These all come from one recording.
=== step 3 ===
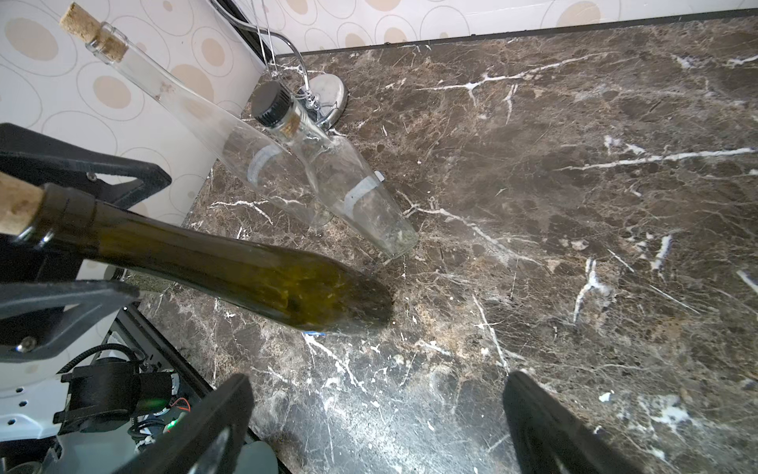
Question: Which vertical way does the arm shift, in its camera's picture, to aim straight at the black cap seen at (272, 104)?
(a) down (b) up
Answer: (b)

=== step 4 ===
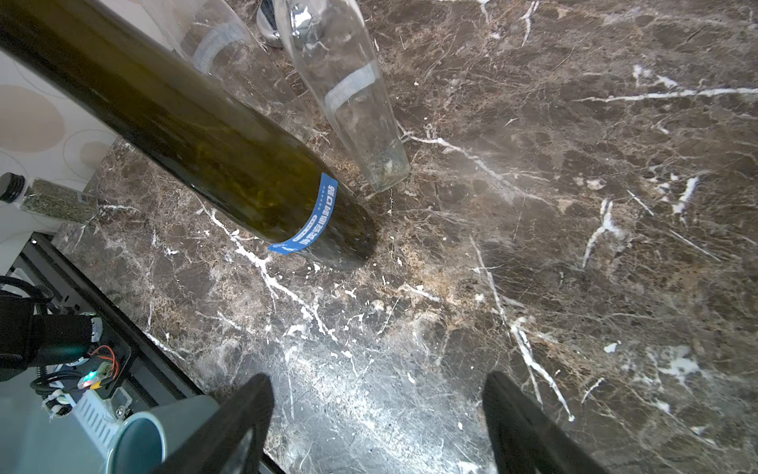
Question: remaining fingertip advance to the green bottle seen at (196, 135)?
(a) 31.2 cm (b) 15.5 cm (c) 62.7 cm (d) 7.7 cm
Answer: (d)

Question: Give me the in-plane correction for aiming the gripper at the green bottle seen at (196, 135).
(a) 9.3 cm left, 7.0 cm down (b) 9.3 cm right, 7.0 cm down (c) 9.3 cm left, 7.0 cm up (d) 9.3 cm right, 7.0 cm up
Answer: (c)

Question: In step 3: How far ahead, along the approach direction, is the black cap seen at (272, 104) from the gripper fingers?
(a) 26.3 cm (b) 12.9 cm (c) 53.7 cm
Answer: (b)

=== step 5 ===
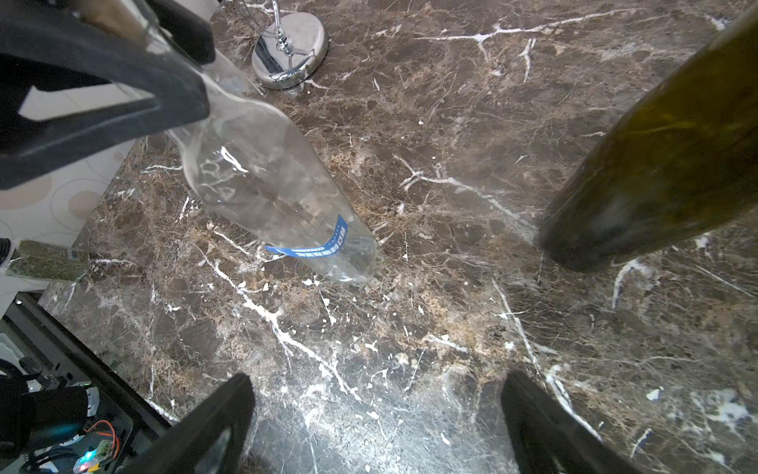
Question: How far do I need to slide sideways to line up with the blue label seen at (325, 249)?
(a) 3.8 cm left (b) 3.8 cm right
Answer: (a)

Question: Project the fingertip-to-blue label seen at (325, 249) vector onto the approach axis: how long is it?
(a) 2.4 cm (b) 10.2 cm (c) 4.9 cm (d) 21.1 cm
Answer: (b)

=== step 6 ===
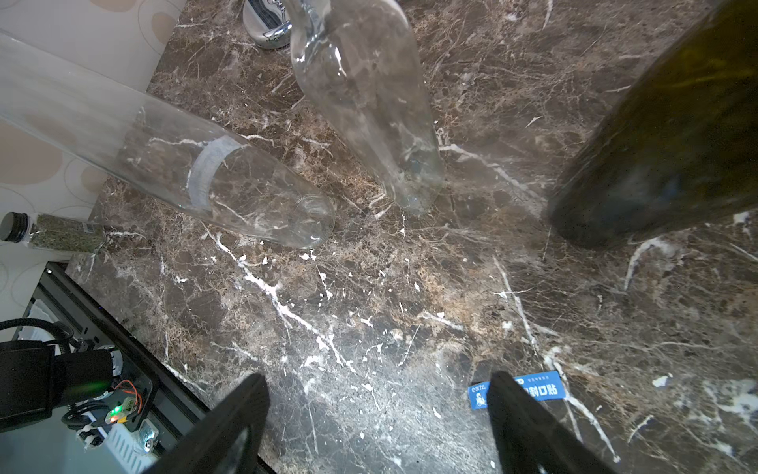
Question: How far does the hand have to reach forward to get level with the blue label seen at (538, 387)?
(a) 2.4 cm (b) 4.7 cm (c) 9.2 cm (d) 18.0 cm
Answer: (c)

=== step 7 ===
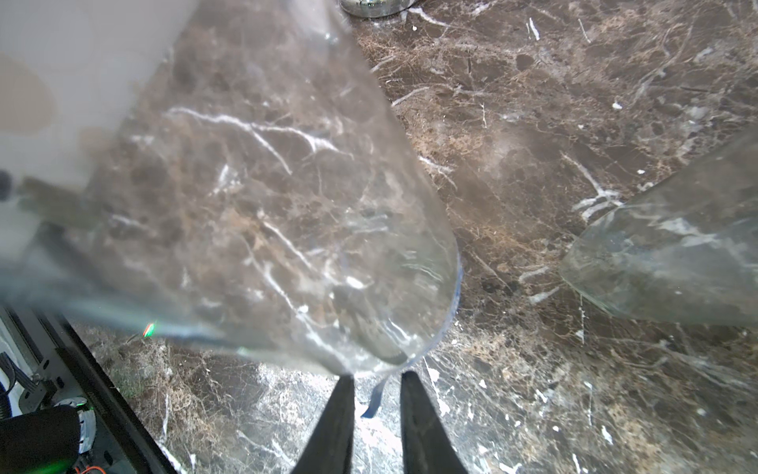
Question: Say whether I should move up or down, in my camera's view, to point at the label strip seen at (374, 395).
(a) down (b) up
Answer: (a)

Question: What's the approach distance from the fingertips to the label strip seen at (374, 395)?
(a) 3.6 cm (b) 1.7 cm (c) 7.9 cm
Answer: (c)

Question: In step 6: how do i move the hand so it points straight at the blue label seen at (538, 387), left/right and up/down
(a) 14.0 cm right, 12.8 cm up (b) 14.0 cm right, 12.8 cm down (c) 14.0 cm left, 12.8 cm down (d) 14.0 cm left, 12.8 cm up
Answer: (b)

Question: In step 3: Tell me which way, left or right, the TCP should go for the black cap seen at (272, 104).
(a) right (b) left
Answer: (b)

